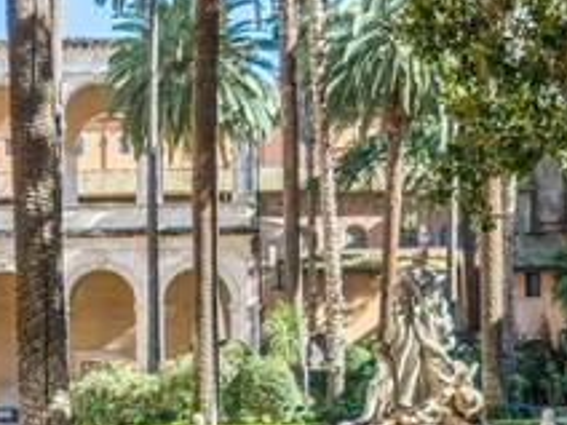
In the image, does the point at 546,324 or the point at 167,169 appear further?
the point at 167,169

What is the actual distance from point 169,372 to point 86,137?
3826 cm

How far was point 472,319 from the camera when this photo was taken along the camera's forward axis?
48.5 metres

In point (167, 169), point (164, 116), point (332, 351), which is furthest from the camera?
point (167, 169)

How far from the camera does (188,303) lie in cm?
4666

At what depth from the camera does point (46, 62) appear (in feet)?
41.1

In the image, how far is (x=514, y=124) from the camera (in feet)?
40.7

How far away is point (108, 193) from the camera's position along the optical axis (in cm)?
5521

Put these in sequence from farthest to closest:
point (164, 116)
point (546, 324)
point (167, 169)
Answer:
point (167, 169), point (546, 324), point (164, 116)

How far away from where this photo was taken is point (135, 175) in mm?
52162

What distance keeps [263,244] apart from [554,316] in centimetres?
1113

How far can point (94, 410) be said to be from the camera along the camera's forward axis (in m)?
23.4

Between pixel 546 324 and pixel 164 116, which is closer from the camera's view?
pixel 164 116

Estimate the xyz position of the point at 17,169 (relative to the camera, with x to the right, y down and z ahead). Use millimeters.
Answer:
(-2486, -402, 12315)

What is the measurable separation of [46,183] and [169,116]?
2708 centimetres

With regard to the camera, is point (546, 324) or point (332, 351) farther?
point (546, 324)

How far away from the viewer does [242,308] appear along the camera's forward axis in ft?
141

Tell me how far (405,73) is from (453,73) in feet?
58.2

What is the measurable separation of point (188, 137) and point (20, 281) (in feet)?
91.0

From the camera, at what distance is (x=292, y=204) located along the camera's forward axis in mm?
31458

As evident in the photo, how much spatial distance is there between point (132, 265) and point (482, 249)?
16.9 m

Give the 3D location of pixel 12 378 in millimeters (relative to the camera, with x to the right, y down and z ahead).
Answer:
(-9449, 5775, 45691)

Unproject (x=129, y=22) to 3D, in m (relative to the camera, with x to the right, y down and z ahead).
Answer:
(-4.74, -5.83, 40.90)
